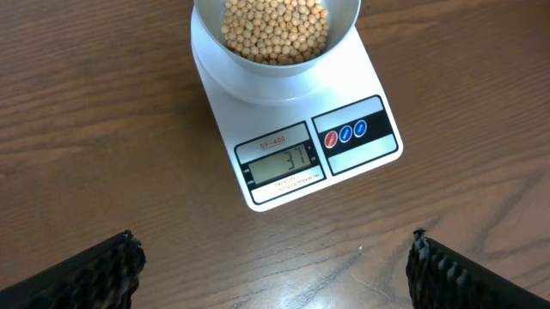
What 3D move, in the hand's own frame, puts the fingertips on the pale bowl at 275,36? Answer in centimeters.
Measured from the fingertips in the tool frame, the pale bowl at 275,36 lies 0.2 cm left, 6.0 cm up and 17.3 cm forward.
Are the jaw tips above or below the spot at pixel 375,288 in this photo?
The jaw tips appear above the spot at pixel 375,288 in the photo.
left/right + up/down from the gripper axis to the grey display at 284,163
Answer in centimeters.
It's 0.6 cm right and 4.3 cm down in the gripper's frame.
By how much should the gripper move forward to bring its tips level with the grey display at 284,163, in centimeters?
About 14.9 cm, forward only.
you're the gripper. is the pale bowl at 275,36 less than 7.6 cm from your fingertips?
No
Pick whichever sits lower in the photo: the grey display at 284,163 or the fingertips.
In the photo, the fingertips appear lower than the grey display at 284,163.
